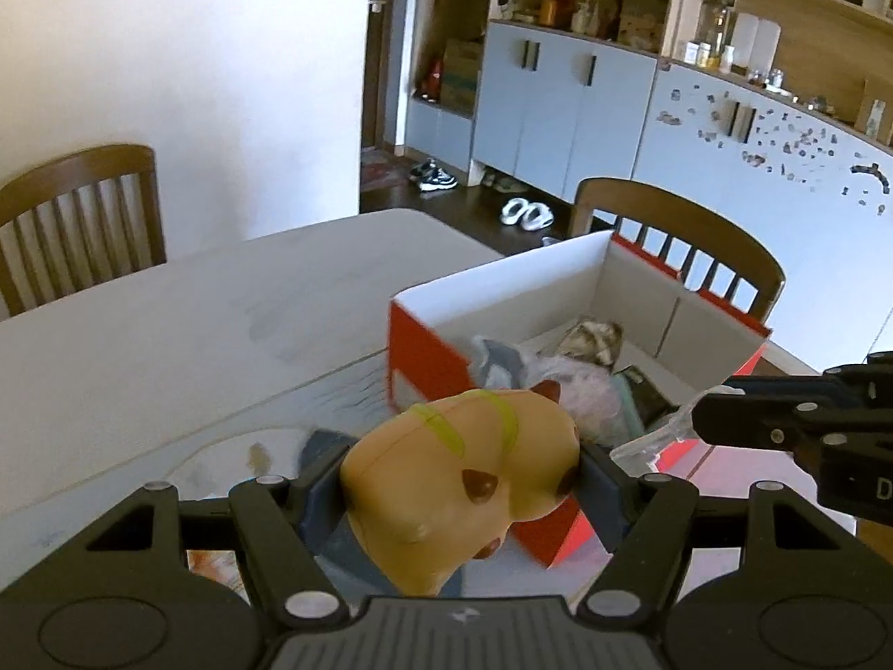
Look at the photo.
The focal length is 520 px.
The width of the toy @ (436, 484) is 0.041 m.
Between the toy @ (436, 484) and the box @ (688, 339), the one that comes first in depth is the toy.
